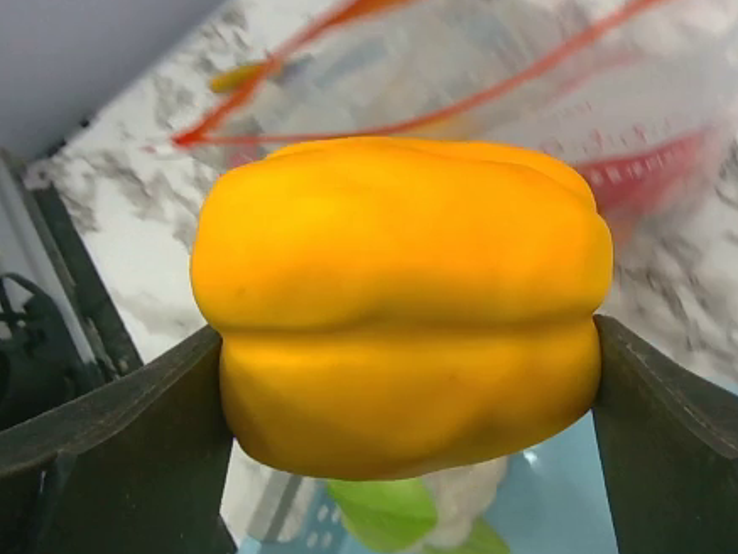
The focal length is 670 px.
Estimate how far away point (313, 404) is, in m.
0.117
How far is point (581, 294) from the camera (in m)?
0.126
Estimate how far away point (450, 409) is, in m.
0.119
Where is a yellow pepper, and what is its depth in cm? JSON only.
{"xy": [399, 293], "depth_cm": 11.4}
